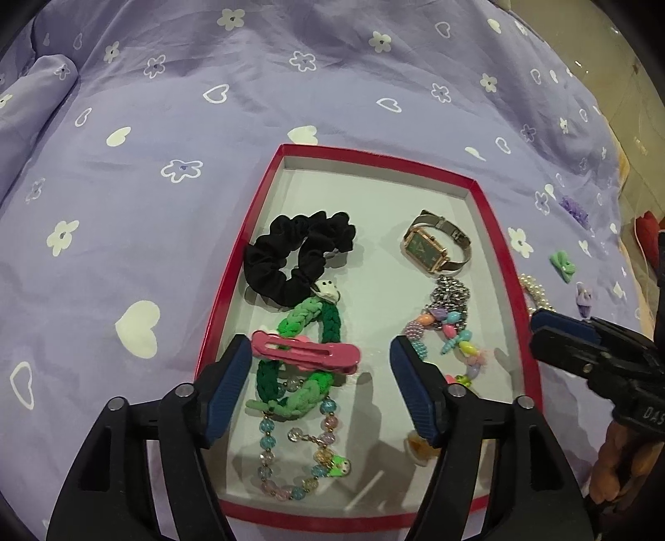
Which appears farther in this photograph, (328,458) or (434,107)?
(434,107)

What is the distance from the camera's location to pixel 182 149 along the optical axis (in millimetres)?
221

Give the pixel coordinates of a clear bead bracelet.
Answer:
[291, 458]

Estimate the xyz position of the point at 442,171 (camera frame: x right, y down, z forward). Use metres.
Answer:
(0.128, -0.107, 0.233)

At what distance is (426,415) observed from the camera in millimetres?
70

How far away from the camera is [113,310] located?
13.5cm

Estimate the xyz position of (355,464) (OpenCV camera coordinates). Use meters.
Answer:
(0.019, 0.108, 0.115)

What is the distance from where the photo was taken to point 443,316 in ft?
0.518

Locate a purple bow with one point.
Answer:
[574,208]

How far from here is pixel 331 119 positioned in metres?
0.281

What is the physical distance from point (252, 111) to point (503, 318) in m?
0.346

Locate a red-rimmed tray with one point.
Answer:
(225, 291)

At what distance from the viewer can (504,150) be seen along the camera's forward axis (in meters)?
0.339

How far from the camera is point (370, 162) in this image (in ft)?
0.784

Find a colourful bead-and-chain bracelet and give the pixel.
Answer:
(449,329)

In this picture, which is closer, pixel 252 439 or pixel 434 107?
pixel 252 439

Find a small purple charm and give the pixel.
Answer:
(584,298)

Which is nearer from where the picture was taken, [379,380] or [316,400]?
[316,400]

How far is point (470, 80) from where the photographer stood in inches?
12.92

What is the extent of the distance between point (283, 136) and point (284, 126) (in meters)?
0.018

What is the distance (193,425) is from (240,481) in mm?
77

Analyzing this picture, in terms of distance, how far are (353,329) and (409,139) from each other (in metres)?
0.253

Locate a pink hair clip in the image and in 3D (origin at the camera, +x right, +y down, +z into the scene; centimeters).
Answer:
[308, 354], at (-0.7, 4.2, 13.0)
